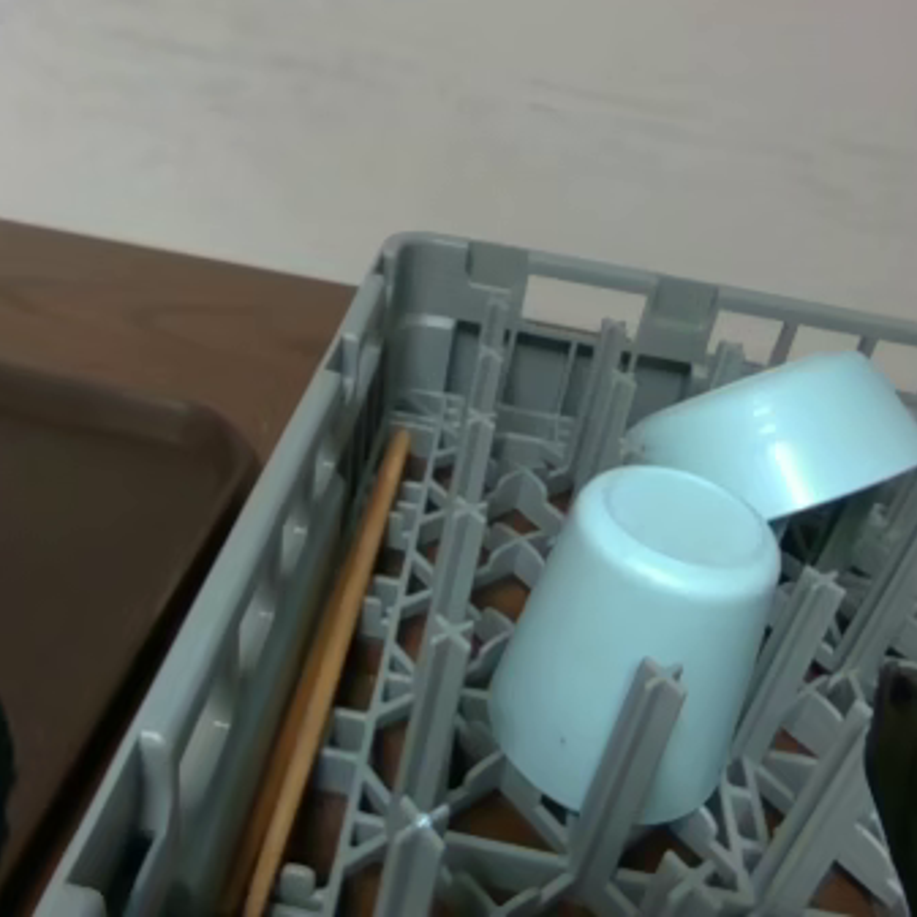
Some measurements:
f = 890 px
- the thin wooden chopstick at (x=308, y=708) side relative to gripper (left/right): Left.
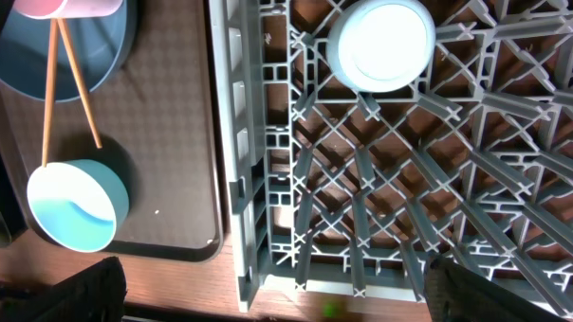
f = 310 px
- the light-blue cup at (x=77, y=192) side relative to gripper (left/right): Left.
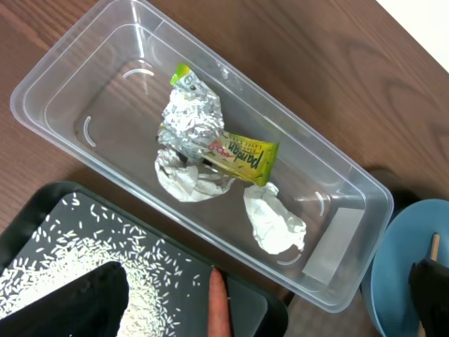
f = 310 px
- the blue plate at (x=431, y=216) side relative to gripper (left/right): Right.
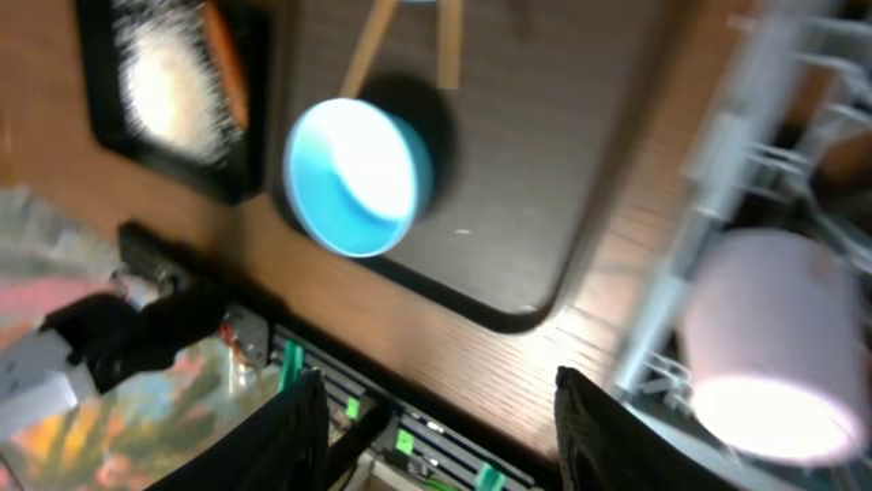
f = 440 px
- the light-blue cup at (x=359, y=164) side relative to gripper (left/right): Left.
